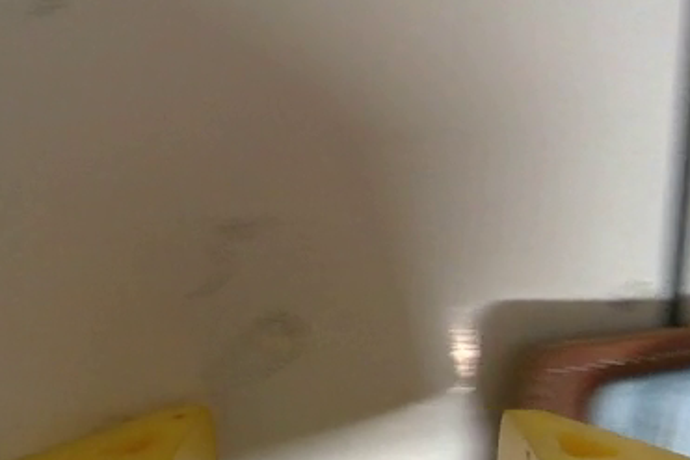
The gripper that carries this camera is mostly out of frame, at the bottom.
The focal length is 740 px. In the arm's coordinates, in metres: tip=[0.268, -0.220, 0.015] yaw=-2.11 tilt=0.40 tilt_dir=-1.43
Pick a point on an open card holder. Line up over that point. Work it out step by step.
Open card holder: at (685, 405)
Spot straight below the gripper: (340, 415)
Error right in the picture ≈ 0.048 m
Error up in the picture ≈ 0.000 m
Picture right, in the arm's axes = (cos(yaw), sin(yaw)) = (cos(-2.11), sin(-2.11)) = (-0.513, -0.858)
Picture up, in the arm's axes = (-sin(yaw), cos(yaw)) = (0.858, -0.513)
Move = error right * picture right + error up * picture up = 0.048 * (-0.513, -0.858) + 0.000 * (0.858, -0.513) = (-0.025, -0.041) m
Target = tip + move = (0.268, -0.220) + (-0.025, -0.041) = (0.243, -0.261) m
Distance to move = sqrt((-0.025)^2 + (-0.041)^2) = 0.048 m
Lined up already (within 0.02 m)? 0.048 >= 0.02, so no
